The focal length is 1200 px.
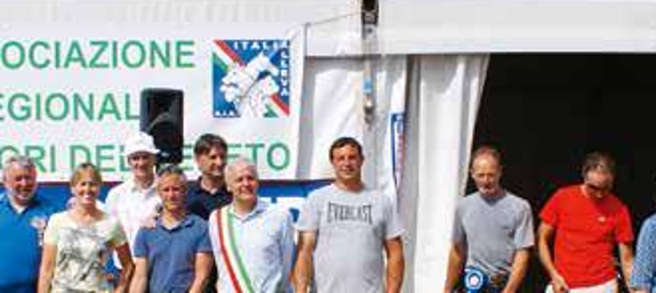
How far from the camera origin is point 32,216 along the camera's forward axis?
19.6 ft

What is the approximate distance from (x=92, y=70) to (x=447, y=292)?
3.06 meters

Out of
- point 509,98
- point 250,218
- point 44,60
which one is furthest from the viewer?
point 509,98

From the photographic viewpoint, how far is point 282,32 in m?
7.80

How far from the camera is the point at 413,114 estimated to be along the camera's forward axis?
799cm

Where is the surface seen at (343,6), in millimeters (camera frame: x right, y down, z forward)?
(104, -900, 7791)

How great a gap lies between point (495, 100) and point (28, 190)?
855 cm

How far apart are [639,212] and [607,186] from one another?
26.3 ft

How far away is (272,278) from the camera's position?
5575 mm

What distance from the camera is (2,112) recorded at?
25.6ft

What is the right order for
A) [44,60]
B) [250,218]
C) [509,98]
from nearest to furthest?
[250,218] < [44,60] < [509,98]

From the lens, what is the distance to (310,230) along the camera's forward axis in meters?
5.72

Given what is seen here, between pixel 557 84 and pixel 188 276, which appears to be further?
pixel 557 84

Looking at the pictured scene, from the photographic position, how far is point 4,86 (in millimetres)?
7793

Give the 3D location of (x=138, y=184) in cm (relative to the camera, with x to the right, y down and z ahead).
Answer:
(-103, 21, 659)

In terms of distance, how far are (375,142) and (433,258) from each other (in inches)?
34.5

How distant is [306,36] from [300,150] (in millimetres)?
745

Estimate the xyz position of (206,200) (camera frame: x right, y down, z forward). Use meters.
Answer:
(-0.62, 0.27, 6.11)

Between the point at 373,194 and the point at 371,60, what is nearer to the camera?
the point at 373,194

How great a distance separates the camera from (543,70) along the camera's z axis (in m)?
13.7

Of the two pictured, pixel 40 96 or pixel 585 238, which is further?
pixel 40 96

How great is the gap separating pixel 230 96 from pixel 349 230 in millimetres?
2410

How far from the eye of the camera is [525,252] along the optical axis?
5.84m
